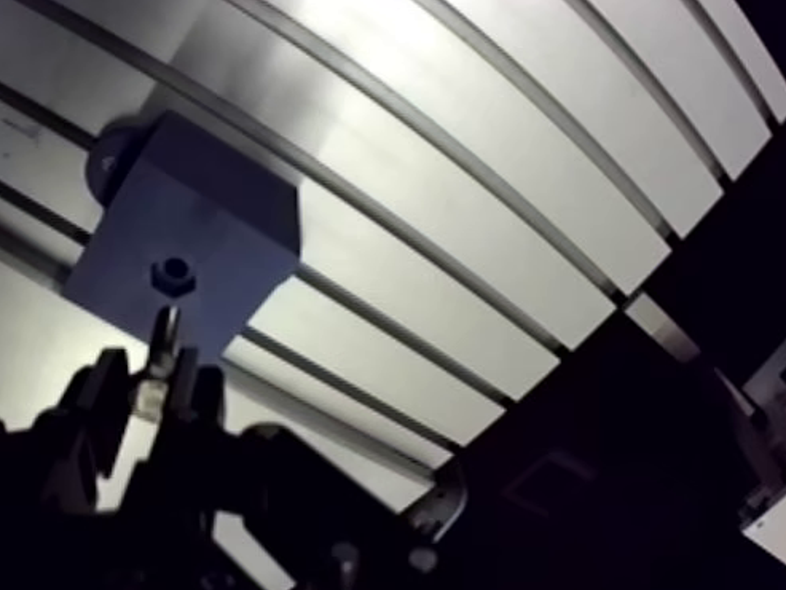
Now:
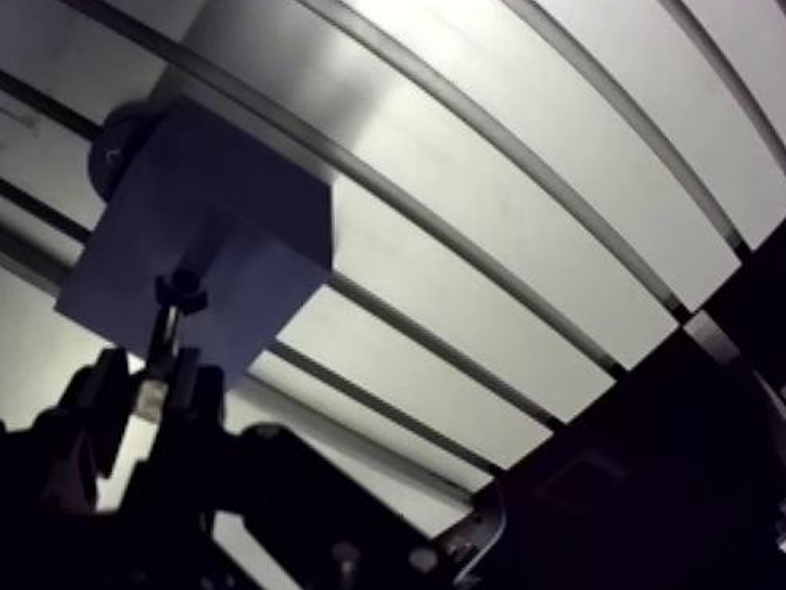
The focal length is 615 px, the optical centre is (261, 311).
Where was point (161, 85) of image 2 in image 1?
[151, 101]
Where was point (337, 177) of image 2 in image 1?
[303, 180]
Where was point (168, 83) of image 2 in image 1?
[156, 99]
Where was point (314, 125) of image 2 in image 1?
[283, 135]
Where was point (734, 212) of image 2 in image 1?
[661, 204]
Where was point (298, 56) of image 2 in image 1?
[270, 75]
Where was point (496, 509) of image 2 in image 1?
[457, 484]
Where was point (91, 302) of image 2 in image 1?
[94, 287]
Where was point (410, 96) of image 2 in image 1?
[367, 109]
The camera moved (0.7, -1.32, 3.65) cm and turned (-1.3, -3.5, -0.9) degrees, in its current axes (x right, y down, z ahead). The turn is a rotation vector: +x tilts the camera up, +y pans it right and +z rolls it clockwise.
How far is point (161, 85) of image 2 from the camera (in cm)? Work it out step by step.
In image 1: (151, 101)
Lens distortion: too large to triangulate
Depth by eye ≈ 23.7 cm
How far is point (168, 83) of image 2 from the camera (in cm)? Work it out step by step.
In image 1: (156, 99)
Lens distortion: too large to triangulate
Depth by eye ≈ 23.6 cm
